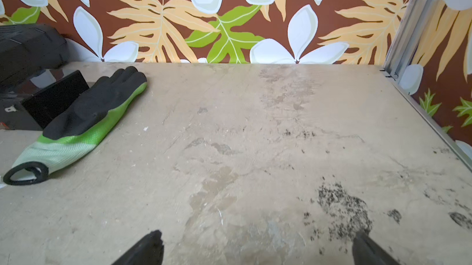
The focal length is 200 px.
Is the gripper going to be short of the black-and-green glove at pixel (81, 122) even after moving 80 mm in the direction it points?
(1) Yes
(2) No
1
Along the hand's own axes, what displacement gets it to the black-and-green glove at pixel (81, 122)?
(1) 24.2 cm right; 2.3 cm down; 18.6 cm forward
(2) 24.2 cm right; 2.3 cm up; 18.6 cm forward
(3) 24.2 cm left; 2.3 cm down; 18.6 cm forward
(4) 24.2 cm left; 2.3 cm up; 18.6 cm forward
3
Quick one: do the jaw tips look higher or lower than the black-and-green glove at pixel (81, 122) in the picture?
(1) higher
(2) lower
2
